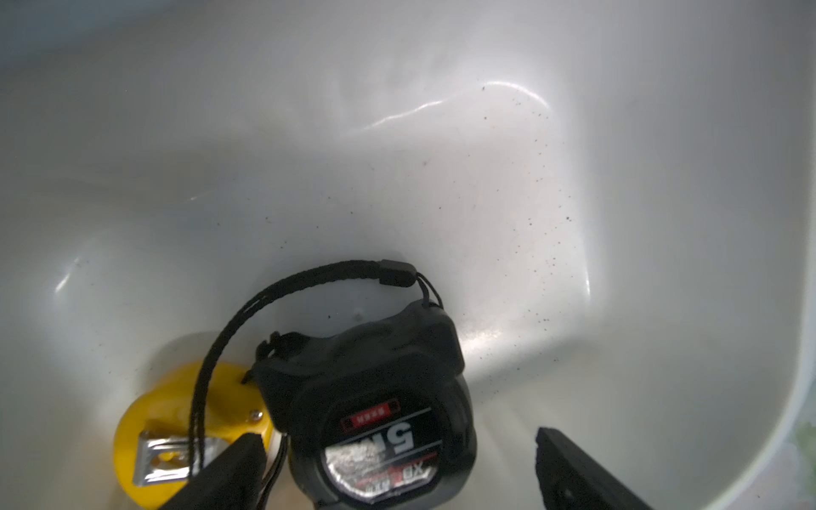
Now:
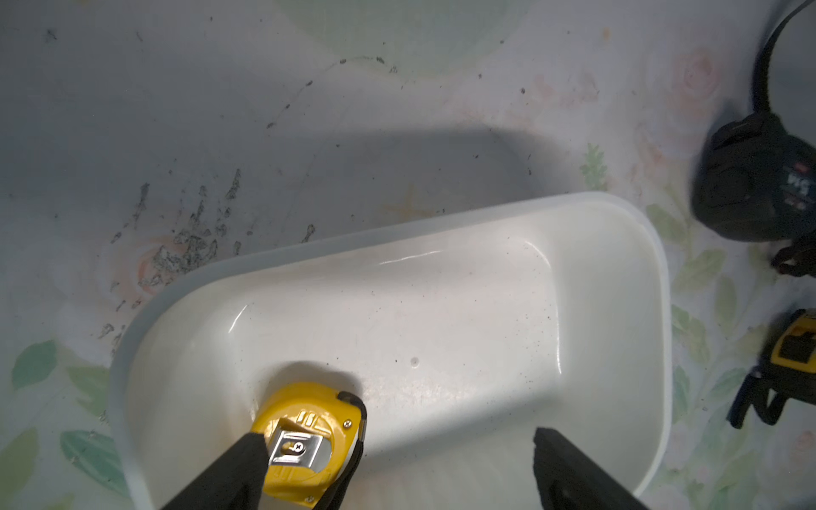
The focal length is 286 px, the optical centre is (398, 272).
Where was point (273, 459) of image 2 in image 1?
[148, 478]
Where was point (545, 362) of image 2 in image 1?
[566, 289]
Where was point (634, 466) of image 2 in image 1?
[730, 441]
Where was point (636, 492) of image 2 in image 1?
[735, 482]
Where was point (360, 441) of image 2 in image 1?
[282, 436]
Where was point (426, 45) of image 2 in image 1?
out of view
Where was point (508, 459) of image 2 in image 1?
[517, 431]
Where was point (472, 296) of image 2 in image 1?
[433, 203]
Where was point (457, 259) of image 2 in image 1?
[398, 144]
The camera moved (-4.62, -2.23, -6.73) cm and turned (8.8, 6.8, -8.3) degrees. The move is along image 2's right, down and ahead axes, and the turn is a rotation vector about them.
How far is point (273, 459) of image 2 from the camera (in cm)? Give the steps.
In image 1: (148, 478)
Lens distortion: small, but non-square pixels can throw off triangulation
Depth by eye ≈ 14.7 cm
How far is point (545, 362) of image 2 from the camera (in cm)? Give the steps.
In image 1: (566, 289)
Lens distortion: small
With the camera's turn undone = (566, 289) rotated by (-8.8, -6.8, 8.3) degrees = (520, 353)
Shift in x = 520 - 545 = -25 px
Pixels from centre = 520 - 398 = 122 px
Depth = (focal length · move right - pixels from centre · move ahead) / shift = (286 · (-4.62) - 122 · (-6.73)) / (-25) = (-1321.32 - (-821.06)) / (-25) = -500.26 / (-25) = 20.0 cm
